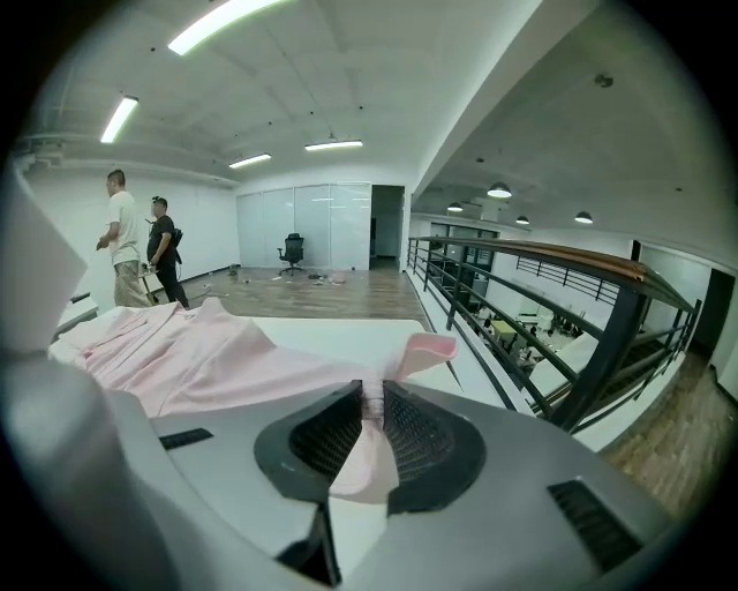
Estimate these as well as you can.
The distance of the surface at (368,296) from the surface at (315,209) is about 10.3 feet.
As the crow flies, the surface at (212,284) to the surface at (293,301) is 5.9 feet.
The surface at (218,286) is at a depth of 8.2 feet.
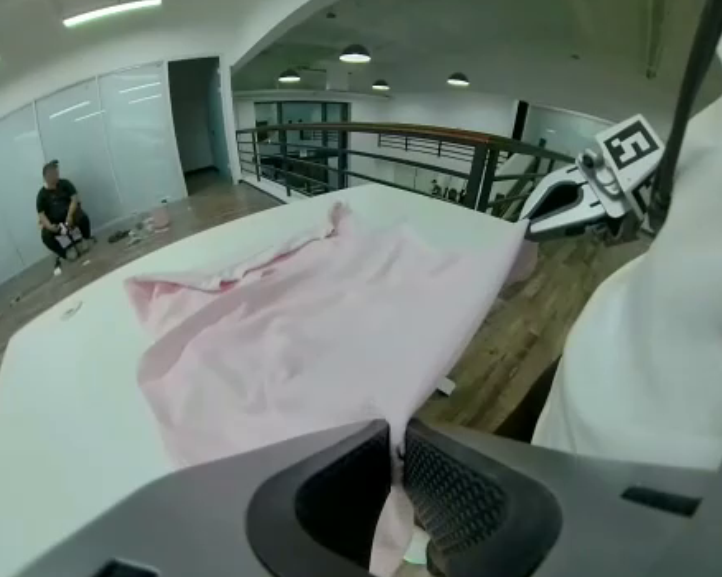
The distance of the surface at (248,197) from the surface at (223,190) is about 2.9 feet.
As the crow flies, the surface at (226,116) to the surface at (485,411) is 18.2 feet.
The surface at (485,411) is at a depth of 3.2 feet.
